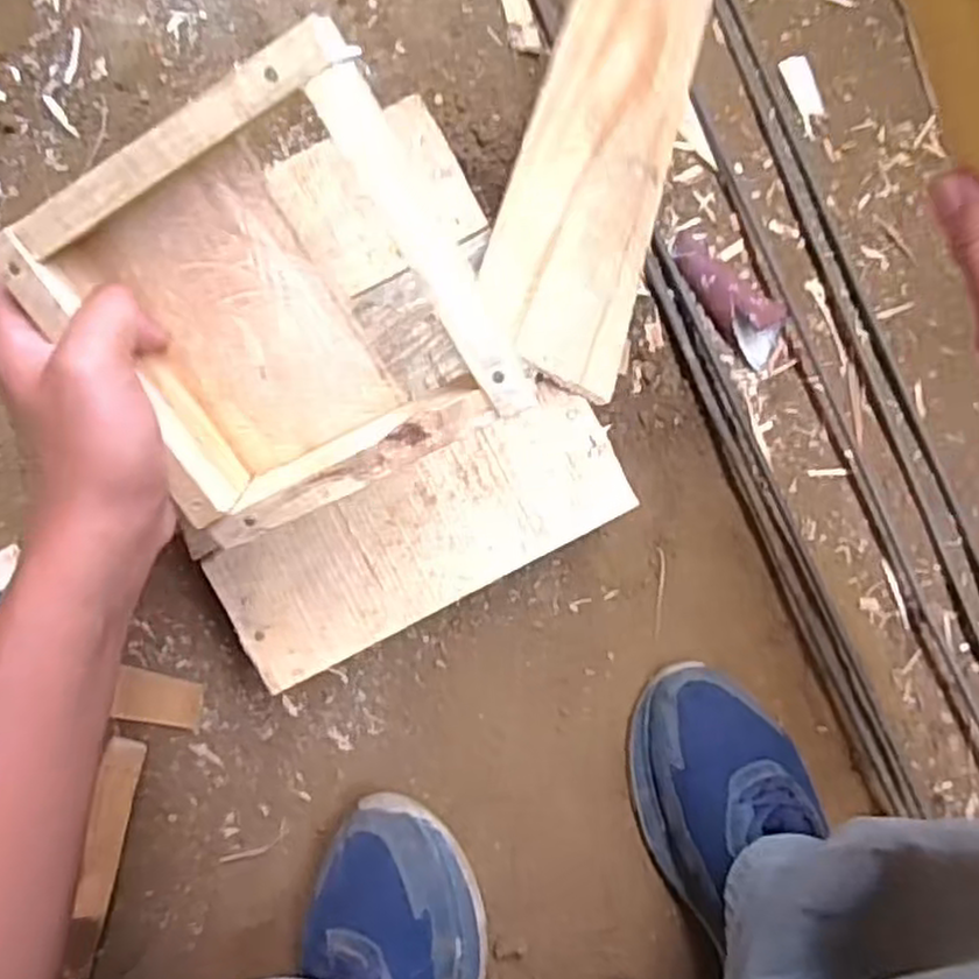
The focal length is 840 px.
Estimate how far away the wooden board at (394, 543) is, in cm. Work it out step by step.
Opposite edges: (234, 630), (610, 441)
True size ≈ 23.9 cm
Apparent size = sqrt((610 - 234)^2 + (630 - 441)^2) = 421 px
Distance = focal length * true size / apparent size = 840 * 23.9 / 421 = 47.7 cm
